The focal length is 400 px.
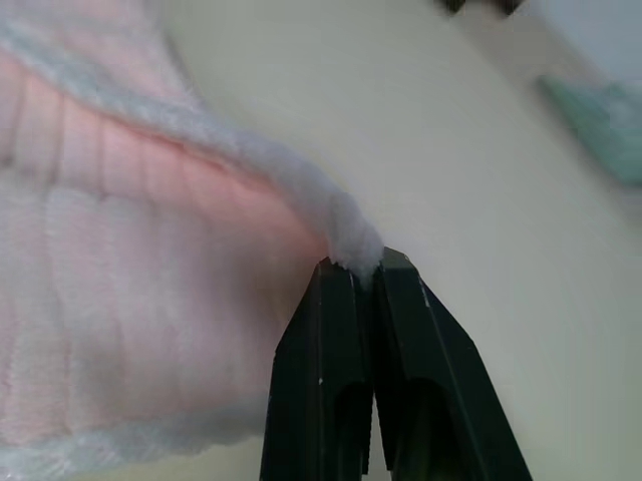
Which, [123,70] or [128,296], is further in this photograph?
[123,70]

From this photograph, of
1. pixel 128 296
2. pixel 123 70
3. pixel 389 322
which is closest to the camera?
pixel 389 322

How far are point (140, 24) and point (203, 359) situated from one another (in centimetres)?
14.5

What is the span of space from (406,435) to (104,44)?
0.552 feet

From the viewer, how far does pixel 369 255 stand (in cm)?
8.0

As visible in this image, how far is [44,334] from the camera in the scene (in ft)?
0.276

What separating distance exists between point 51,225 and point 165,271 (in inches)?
1.21

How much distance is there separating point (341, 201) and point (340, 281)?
0.020 meters

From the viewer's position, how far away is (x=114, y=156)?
119mm

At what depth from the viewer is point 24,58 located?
134mm

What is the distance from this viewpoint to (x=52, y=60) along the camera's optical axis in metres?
0.137

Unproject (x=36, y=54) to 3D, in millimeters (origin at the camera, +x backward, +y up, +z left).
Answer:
(-136, 65, 97)

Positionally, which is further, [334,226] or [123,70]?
[123,70]

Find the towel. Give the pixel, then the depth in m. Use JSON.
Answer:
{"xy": [150, 261], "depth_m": 0.100}

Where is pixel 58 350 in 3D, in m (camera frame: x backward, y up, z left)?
(-0.084, -0.024, 0.055)

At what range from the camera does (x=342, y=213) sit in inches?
3.32

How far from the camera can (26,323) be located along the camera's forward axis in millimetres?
84

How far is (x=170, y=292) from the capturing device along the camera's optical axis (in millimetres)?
96
